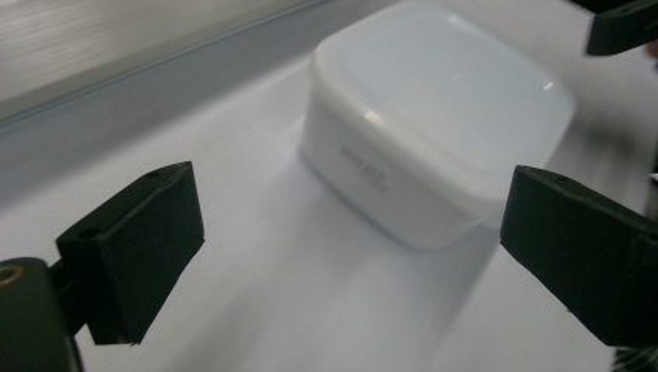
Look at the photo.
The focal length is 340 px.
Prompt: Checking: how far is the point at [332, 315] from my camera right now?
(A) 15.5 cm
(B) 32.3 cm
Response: (A) 15.5 cm

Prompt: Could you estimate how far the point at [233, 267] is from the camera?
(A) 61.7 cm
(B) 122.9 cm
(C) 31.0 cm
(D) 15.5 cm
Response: (D) 15.5 cm

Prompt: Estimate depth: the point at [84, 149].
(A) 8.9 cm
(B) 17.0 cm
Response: (B) 17.0 cm

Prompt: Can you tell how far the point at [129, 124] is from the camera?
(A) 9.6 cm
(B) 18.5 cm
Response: (B) 18.5 cm

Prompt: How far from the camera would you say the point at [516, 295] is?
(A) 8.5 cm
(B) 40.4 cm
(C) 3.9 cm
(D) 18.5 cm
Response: (D) 18.5 cm

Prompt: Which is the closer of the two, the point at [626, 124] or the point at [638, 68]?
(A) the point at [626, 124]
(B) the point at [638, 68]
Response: (A) the point at [626, 124]

